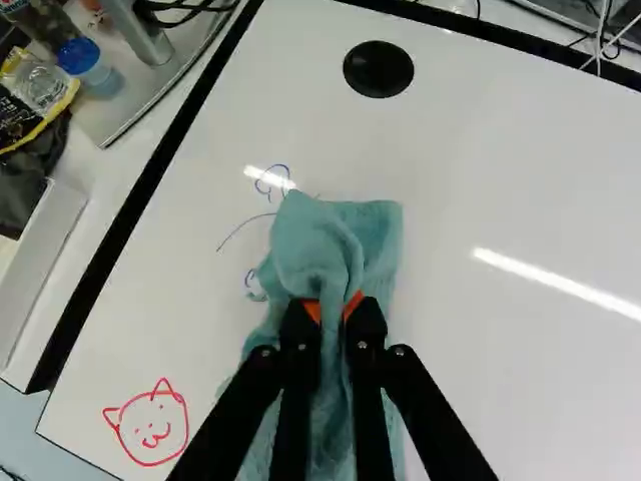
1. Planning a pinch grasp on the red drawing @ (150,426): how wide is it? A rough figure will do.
Best guess: 7 cm.
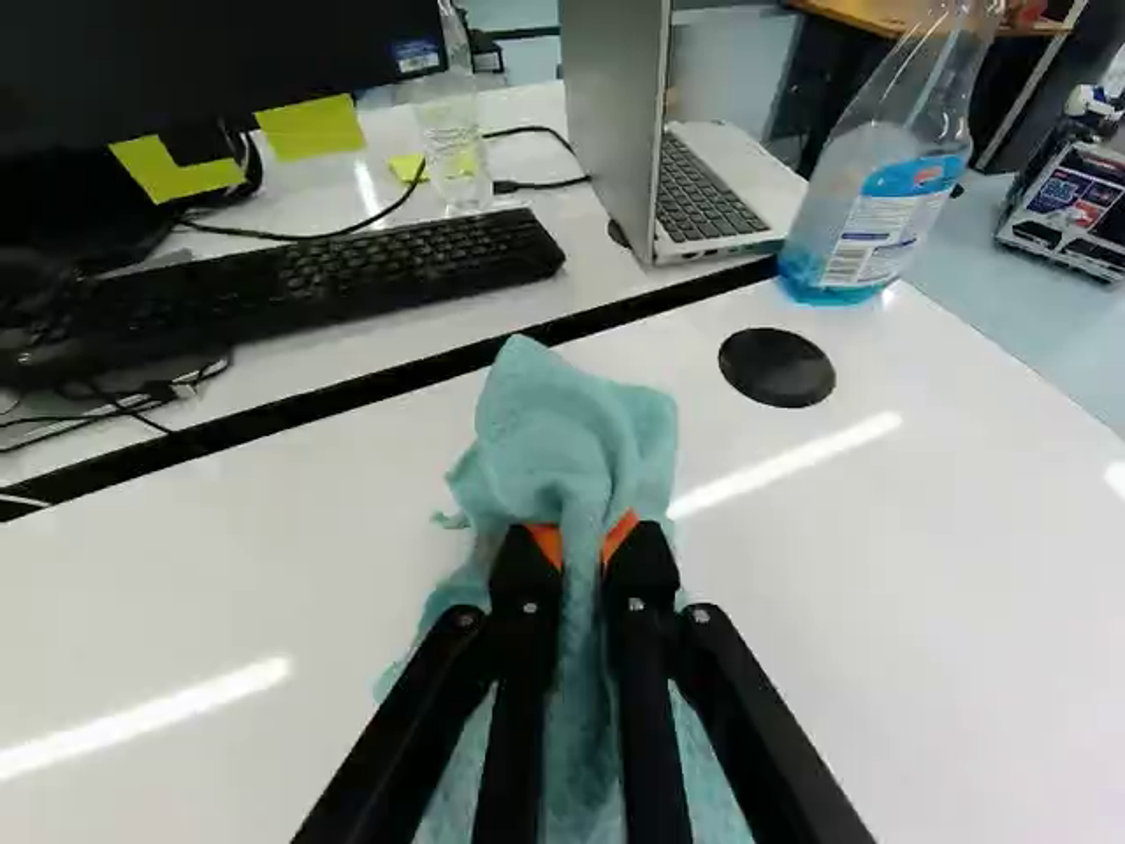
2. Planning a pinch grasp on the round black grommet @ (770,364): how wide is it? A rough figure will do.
Best guess: 9 cm.
